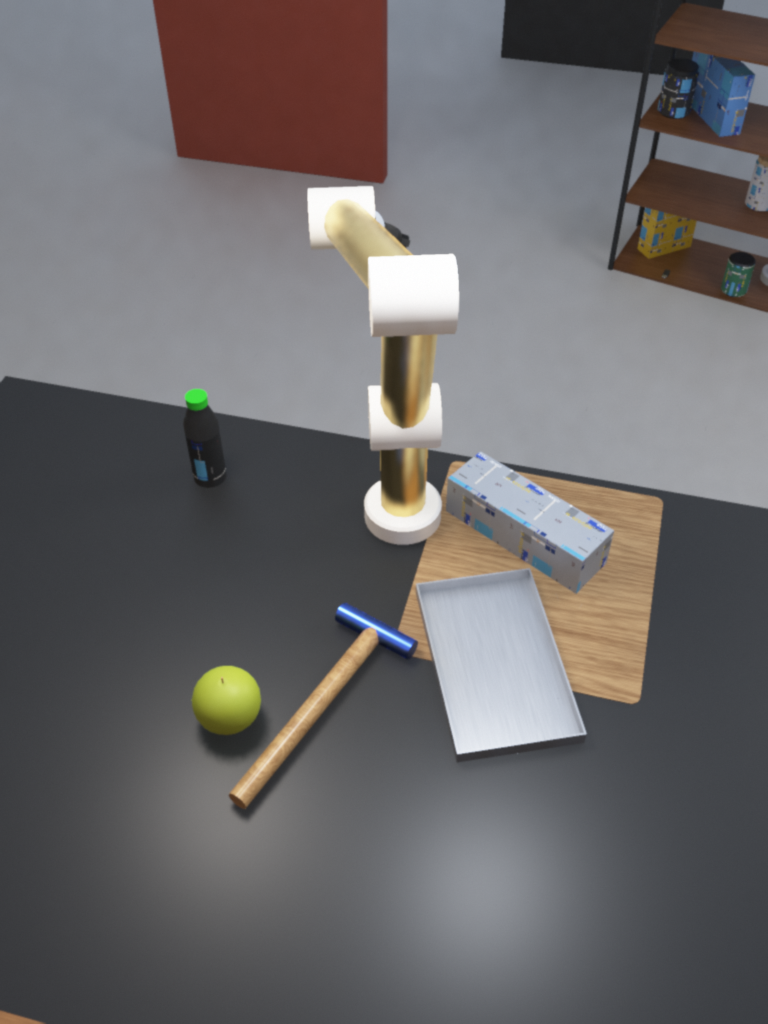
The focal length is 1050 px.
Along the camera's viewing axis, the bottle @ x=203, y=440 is 1.47 meters out.
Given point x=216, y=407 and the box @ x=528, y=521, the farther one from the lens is point x=216, y=407.
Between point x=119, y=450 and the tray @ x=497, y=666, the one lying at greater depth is point x=119, y=450.
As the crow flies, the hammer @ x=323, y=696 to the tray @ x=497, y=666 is 0.22 meters.
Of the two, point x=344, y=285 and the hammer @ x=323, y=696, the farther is point x=344, y=285.
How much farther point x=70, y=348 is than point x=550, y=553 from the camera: 1.52 meters.
